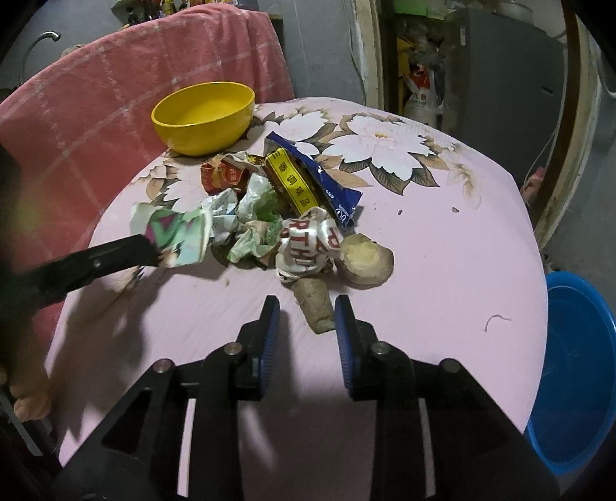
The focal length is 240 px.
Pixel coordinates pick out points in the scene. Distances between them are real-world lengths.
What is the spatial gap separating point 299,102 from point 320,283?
30.0 centimetres

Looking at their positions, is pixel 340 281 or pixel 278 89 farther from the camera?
pixel 278 89

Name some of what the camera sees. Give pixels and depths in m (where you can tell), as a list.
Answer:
- yellow bowl (204,116): 0.303 m
- blue plastic basin (578,366)
- floral pink tablecloth (443,247): 0.146 m
- green-and-white paper scrap (179,235): 0.136 m

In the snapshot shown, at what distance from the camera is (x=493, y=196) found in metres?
0.17

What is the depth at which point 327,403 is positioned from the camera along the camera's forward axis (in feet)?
0.32

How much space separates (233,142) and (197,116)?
4.02 inches

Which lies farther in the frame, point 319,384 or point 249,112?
point 249,112

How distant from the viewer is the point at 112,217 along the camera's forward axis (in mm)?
204

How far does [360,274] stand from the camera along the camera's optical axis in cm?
13.5

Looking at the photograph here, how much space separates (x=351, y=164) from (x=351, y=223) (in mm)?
74

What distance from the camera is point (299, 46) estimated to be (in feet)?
1.62

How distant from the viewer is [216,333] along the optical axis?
0.12m

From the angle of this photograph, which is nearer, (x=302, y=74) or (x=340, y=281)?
(x=340, y=281)

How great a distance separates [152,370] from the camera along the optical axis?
0.200ft

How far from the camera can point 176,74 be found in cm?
26.5

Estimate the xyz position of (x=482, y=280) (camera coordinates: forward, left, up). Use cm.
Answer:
(12.4, -12.0, -2.4)

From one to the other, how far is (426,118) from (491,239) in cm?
147.2

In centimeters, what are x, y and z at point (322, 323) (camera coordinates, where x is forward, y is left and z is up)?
(12.0, -1.0, -4.1)
